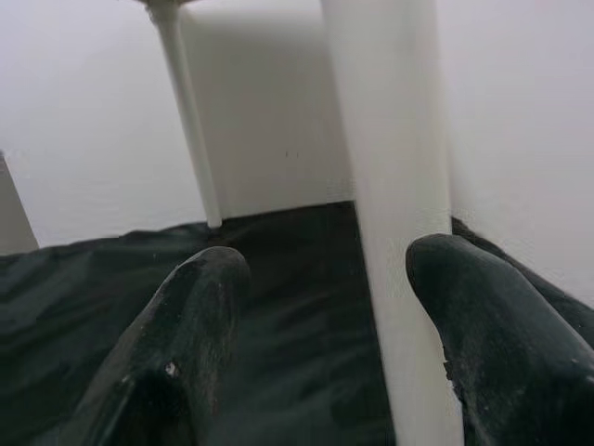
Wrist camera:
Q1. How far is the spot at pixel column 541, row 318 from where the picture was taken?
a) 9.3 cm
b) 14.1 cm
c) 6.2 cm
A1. c) 6.2 cm

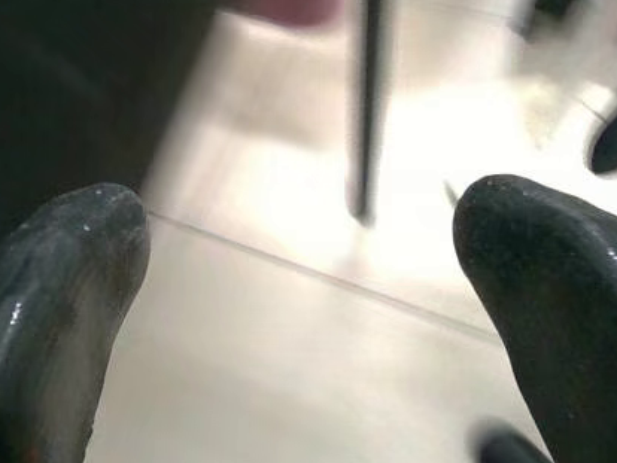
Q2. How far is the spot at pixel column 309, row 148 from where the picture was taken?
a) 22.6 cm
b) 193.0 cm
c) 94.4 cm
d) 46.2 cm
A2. c) 94.4 cm

